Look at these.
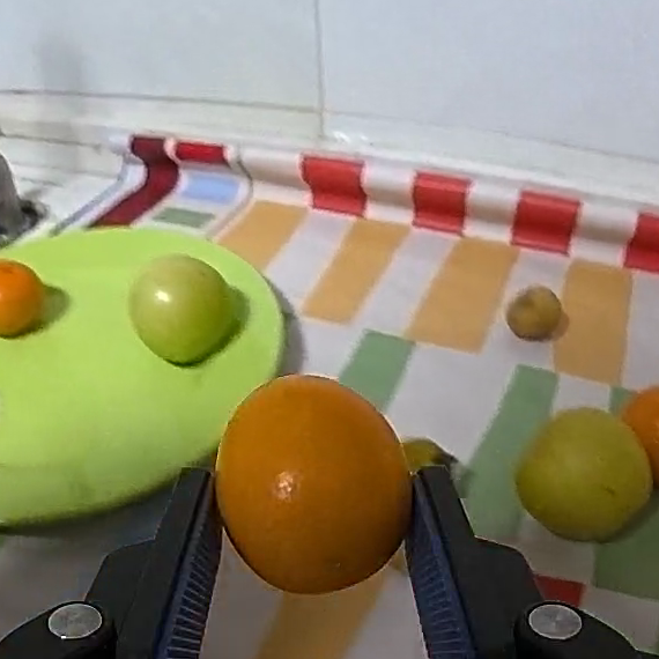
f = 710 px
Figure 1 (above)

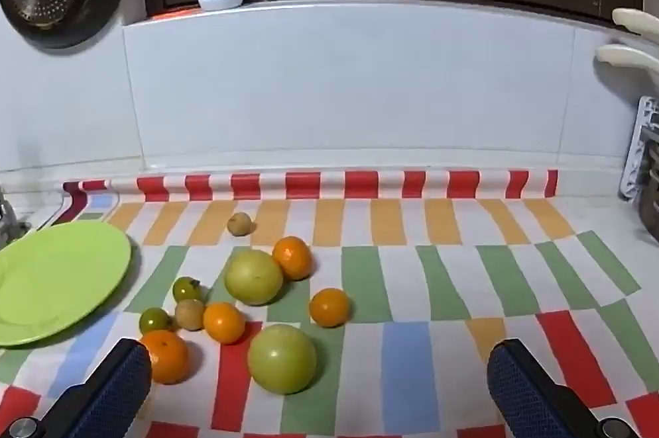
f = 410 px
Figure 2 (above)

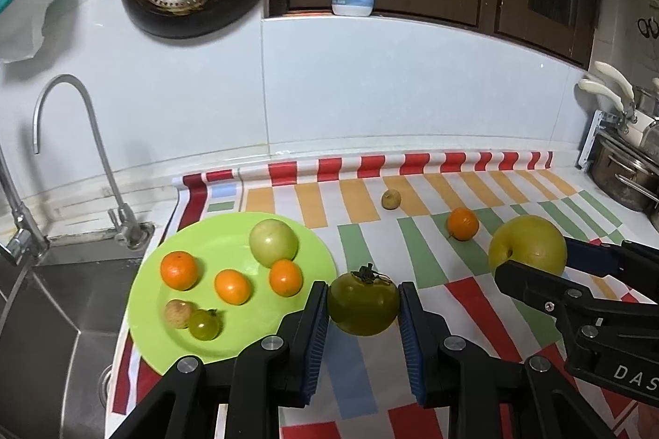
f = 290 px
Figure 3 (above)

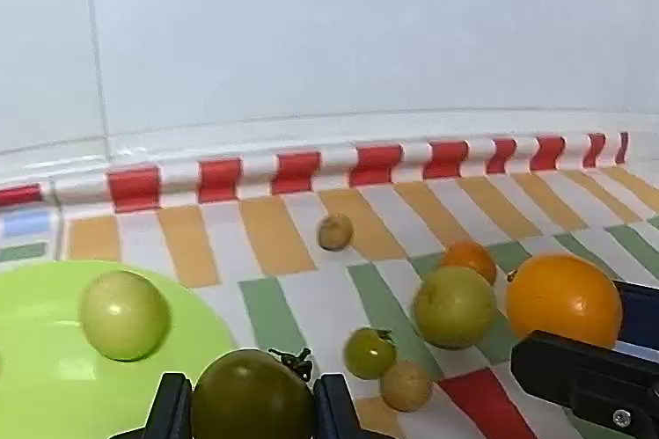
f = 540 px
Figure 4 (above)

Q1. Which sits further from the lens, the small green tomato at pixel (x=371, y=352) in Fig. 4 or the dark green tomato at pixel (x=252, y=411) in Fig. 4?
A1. small green tomato

